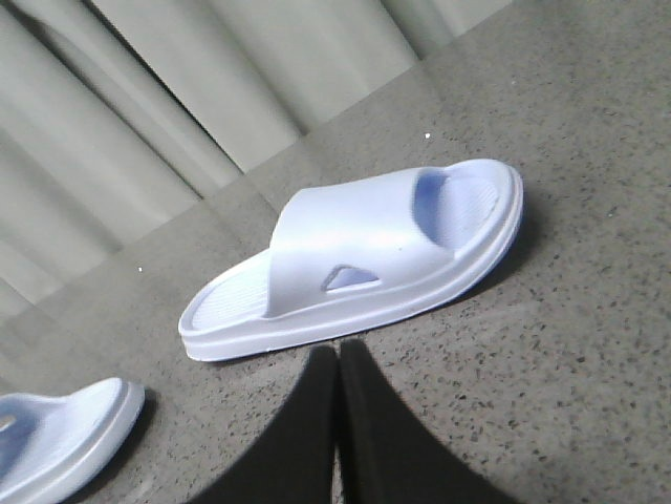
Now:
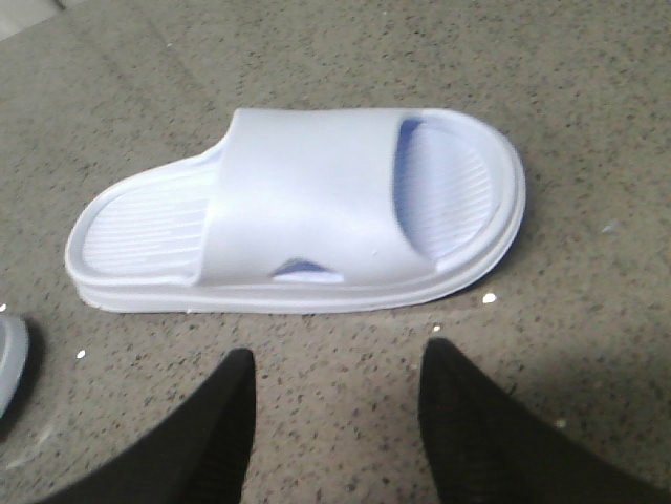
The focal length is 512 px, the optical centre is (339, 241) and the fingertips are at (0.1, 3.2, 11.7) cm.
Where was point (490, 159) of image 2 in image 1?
[494, 177]
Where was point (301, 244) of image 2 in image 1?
[342, 253]
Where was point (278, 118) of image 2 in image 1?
[325, 190]
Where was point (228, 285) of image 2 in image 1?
[293, 310]
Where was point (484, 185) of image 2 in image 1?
[491, 194]
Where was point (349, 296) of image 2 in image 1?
[390, 302]
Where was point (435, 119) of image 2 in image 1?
[454, 170]
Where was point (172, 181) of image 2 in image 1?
[260, 266]
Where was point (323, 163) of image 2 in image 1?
[358, 202]
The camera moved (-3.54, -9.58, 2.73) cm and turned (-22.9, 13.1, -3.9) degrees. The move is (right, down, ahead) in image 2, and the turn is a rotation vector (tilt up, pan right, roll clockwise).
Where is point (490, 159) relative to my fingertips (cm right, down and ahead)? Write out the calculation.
In image 1: (494, 177)
Lens distortion: small
Without the rotation = (494, 177) rotated by (22.9, -13.1, 3.9) degrees = (395, -38)
Shift in y = -38 − 159 = -197 px
Pixels from centre = -38 − 241 = -279 px
Depth = (focal length × move down − pixels from centre × move ahead) / shift = (512 × (-9.58) − (-279) × 2.73) / (-197) = (-4904.96 − (-761.67)) / (-197) = -4143.29 / (-197) = 21.0 cm
Right of the camera = (x − centre x) × depth / focal length = (490 − 339) × 21.0 / 512 = 6.2 cm
Down from the camera = (y − centre y) × depth / focal length = (159 − 241) × 21.0 / 512 = -3.4 cm
Offset = (right, down, depth) − fingertips = (6.2, -3.4, 21.0) − (0.1, 3.2, 11.7) = (6.1, -6.6, 9.3) cm
Between the fingers? no
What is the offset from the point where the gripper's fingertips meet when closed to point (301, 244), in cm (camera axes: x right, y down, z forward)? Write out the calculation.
In image 1: (342, 253)
Lens distortion: small
Without the rotation = (342, 253) rotated by (22.9, -13.1, 3.9) degrees = (224, 31)
Shift in y = 31 − 244 = -213 px
Pixels from centre = 31 − 241 = -210 px
Depth = (focal length × move down − pixels from centre × move ahead) / shift = (512 × (-9.58) − (-210) × 2.73) / (-213) = (-4904.96 − (-573.3)) / (-213) = -4331.66 / (-213) = 20.3 cm
Right of the camera = (x − centre x) × depth / focal length = (301 − 339) × 20.3 / 512 = -1.5 cm
Down from the camera = (y − centre y) × depth / focal length = (244 − 241) × 20.3 / 512 = 0.1 cm
Offset = (right, down, depth) − fingertips = (-1.5, 0.1, 20.3) − (0.1, 3.2, 11.7) = (-1.6, -3.1, 8.6) cm
Between the fingers? no
